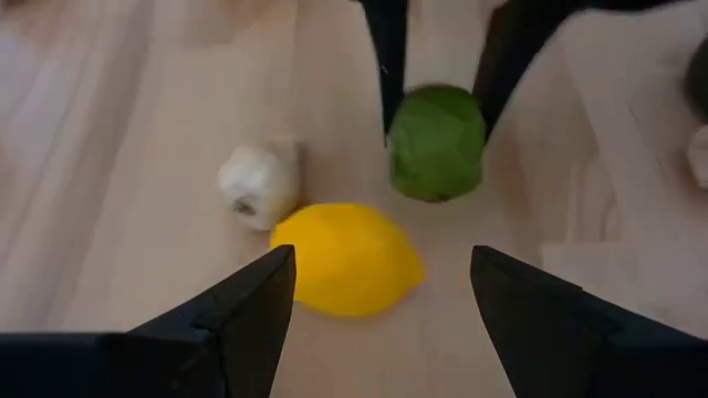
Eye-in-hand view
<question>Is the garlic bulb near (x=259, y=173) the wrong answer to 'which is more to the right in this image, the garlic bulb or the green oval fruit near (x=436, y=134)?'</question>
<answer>yes</answer>
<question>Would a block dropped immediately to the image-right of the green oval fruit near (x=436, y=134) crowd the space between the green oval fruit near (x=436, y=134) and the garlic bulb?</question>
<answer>no</answer>
